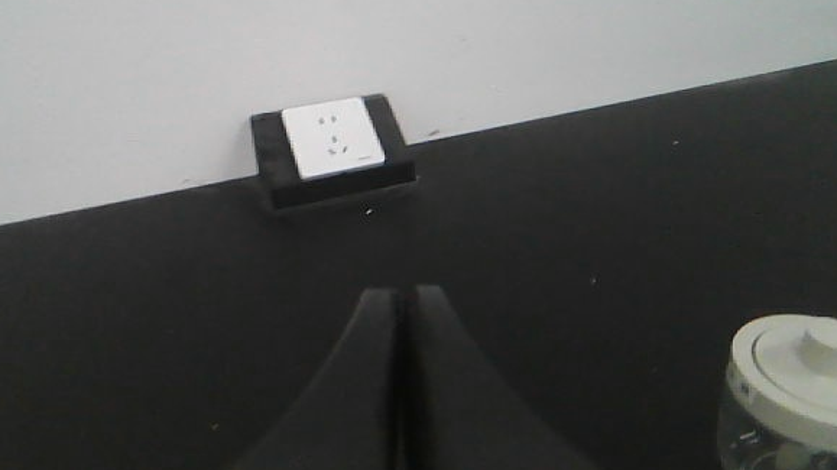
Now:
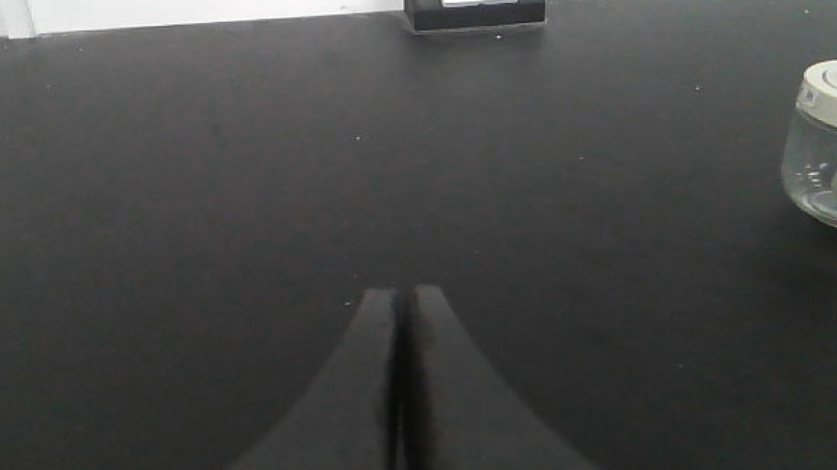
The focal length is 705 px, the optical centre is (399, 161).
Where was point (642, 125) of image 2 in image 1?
[544, 351]
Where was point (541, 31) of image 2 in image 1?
[414, 196]
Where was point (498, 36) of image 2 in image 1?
[368, 211]
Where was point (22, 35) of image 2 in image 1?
out of view
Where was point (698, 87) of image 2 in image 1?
[592, 274]
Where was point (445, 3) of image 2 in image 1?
[305, 177]
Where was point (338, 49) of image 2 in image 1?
[183, 254]
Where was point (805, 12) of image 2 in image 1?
[674, 140]
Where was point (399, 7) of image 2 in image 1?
[253, 173]
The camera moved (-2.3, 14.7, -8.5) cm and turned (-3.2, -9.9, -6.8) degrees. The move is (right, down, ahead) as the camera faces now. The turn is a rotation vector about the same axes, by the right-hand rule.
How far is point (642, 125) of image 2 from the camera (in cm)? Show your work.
Match in image 1: (544, 351)
Lens distortion: small
Without the rotation = (544, 351) rotated by (3.2, 9.9, 6.8) degrees = (651, 341)
Shift in y = 341 - 125 = 216 px
Pixels from centre = 341 - 161 = 180 px
Depth = (focal length * move down - pixels from centre * move ahead) / shift = (705 * 14.7 - 180 * (-8.5)) / 216 = (10363.5 - (-1530)) / 216 = 11893.5 / 216 = 55.1 cm
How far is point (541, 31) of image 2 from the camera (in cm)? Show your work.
Match in image 1: (414, 196)
Lens distortion: small
Without the rotation = (414, 196) rotated by (3.2, 9.9, 6.8) degrees = (535, 166)
Shift in y = 166 - 31 = 135 px
Pixels from centre = 166 - 161 = 5 px
Depth = (focal length * move down - pixels from centre * move ahead) / shift = (705 * 14.7 - 5 * (-8.5)) / 135 = (10363.5 - (-42.5)) / 135 = 10406 / 135 = 77.1 cm
